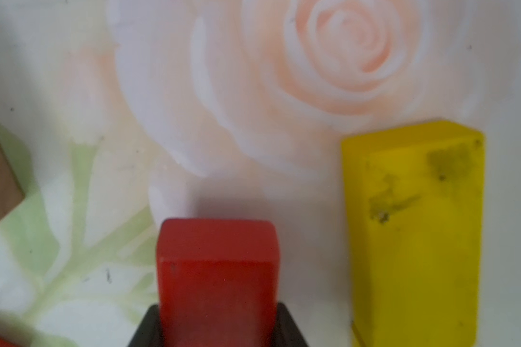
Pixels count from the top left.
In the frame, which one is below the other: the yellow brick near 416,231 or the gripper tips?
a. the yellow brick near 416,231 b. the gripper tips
b
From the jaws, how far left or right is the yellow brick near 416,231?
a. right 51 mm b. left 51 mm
a
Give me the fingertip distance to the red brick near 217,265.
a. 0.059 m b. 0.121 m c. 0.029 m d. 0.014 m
c
